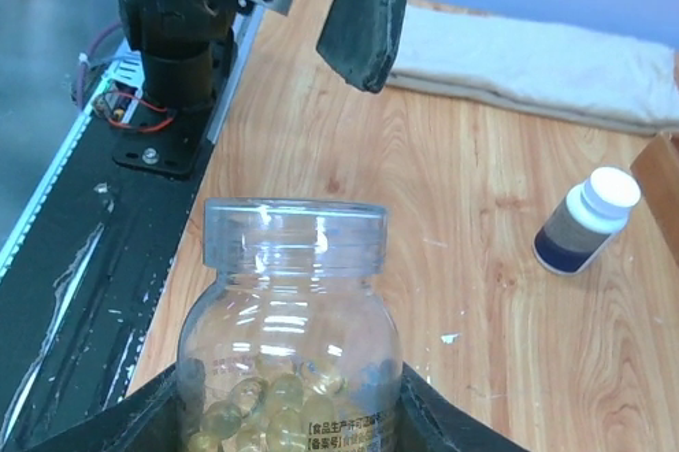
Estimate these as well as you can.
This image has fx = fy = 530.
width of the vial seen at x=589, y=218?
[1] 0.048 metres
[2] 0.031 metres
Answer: [1] 0.048 metres
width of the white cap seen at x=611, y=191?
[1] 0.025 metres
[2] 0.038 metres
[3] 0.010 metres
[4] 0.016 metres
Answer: [2] 0.038 metres
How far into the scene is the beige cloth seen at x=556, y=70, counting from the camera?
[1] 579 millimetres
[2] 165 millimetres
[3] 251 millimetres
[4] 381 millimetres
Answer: [1] 579 millimetres
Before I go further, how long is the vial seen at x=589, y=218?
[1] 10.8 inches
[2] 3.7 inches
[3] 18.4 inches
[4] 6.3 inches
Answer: [2] 3.7 inches
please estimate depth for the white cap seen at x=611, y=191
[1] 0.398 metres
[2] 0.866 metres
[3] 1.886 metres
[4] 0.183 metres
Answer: [1] 0.398 metres
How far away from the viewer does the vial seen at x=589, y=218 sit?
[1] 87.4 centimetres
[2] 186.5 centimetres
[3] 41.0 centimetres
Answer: [3] 41.0 centimetres
